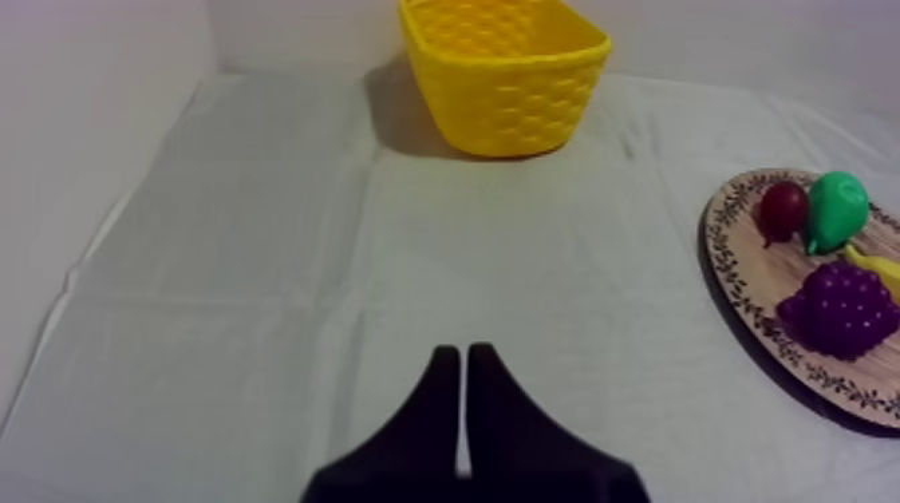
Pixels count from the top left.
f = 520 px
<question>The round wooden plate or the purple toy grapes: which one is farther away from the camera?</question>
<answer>the round wooden plate</answer>
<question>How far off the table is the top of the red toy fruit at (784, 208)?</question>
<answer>2 inches</answer>
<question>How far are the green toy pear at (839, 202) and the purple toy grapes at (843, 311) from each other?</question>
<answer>6 inches</answer>
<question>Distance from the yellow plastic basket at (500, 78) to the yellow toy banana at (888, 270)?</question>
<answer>16 inches</answer>
